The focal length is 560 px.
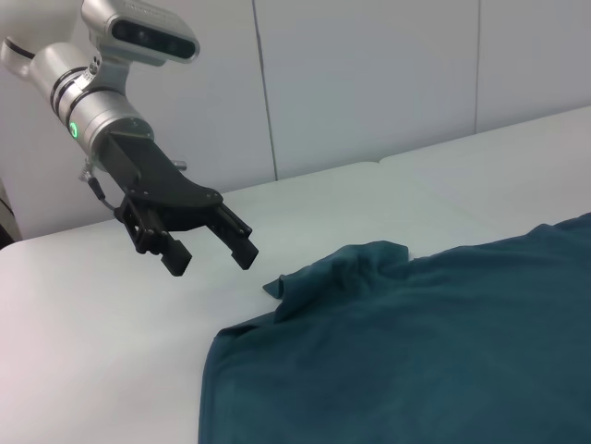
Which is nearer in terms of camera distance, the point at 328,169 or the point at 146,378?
the point at 146,378

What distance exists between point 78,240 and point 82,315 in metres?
0.20

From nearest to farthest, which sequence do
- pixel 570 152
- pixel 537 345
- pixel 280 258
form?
pixel 537 345
pixel 280 258
pixel 570 152

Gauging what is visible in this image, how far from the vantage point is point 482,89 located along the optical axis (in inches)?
36.38

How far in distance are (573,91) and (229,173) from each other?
62.5 cm

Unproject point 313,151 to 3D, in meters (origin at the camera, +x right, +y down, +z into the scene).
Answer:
(0.018, -0.113, 0.872)

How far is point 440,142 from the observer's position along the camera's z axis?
946mm

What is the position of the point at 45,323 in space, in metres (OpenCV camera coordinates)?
(-0.267, 0.104, 0.590)

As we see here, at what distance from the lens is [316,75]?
2.680ft

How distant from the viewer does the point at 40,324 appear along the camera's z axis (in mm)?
589

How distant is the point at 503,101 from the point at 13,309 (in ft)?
2.60

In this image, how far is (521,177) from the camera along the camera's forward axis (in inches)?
30.78

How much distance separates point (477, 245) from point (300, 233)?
21.5 cm

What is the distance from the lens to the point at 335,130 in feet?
2.85

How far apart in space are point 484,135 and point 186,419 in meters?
0.72

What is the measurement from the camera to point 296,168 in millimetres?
876

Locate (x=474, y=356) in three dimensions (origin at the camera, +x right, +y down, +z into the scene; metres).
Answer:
(0.141, 0.109, 0.459)

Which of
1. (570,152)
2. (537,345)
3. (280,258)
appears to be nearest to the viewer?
(537,345)

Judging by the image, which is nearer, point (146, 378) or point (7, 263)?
point (146, 378)

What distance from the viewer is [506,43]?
90.1 cm

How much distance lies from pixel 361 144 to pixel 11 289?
0.53 meters

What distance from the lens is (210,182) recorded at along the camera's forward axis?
84.0 centimetres

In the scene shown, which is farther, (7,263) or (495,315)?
(7,263)
